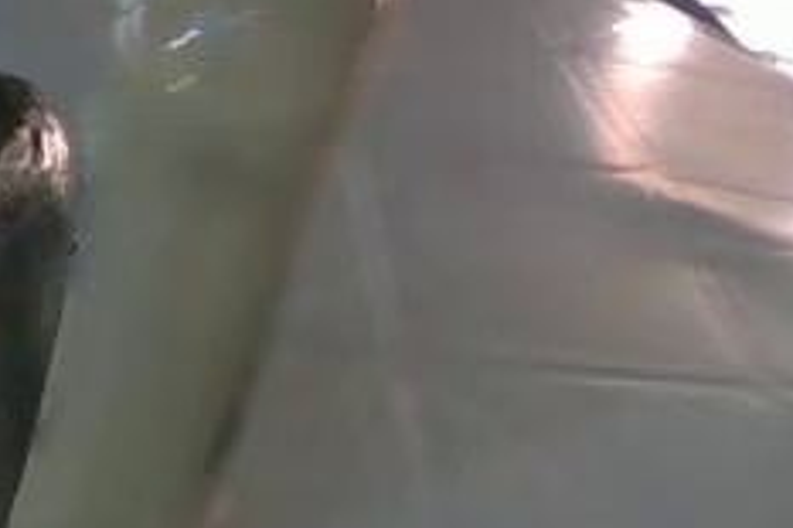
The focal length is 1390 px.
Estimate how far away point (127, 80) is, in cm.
20.6
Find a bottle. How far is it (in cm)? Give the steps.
Pixel: (226, 137)
Endpoints: (92, 105), (319, 188)
Apparent span = sqrt((319 - 92)^2 + (188 - 105)^2) = 242 px
Actual span ≈ 3.7 cm
Distance from the camera = focal length * actual span / apparent span = 1390 * 3.7 / 242 = 21.3 cm
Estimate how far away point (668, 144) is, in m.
0.530
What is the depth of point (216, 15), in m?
0.199
